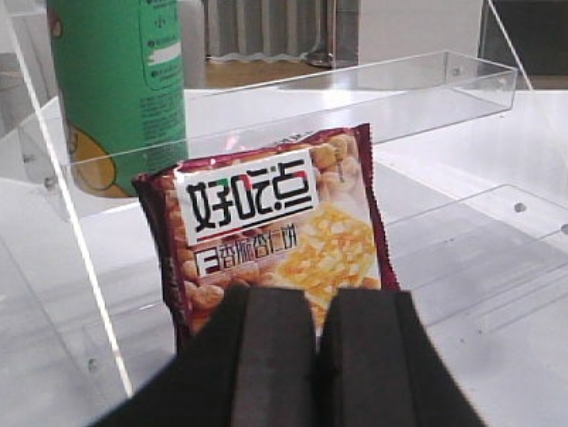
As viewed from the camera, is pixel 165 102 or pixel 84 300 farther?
pixel 84 300

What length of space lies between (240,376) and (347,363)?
0.55 inches

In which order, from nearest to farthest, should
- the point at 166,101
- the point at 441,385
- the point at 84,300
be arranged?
the point at 441,385 → the point at 166,101 → the point at 84,300

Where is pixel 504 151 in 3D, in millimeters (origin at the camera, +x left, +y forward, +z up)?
(-231, 714, 65)

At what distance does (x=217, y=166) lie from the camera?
1.172 ft

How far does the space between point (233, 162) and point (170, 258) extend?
0.058 meters

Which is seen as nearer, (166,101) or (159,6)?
(159,6)

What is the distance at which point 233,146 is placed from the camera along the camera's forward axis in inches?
15.36

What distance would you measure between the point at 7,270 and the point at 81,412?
0.180 m

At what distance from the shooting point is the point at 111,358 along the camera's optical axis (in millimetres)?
424

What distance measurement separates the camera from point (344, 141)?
0.397m

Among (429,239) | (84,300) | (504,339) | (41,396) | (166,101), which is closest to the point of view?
(166,101)

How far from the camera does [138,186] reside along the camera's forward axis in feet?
1.147

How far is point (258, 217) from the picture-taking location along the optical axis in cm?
36.7

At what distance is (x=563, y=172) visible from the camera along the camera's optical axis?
65.9 centimetres

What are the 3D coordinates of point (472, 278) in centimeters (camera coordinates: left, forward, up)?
(-13.4, 49.2, -4.6)

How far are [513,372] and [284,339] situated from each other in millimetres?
338

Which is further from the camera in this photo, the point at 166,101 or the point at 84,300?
the point at 84,300

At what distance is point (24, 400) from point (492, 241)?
34.6 centimetres

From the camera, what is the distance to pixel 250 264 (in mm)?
366

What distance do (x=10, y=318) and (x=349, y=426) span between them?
0.431 metres

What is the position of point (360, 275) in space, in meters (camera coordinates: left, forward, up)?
(-0.045, 0.408, -0.037)

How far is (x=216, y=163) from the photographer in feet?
1.176
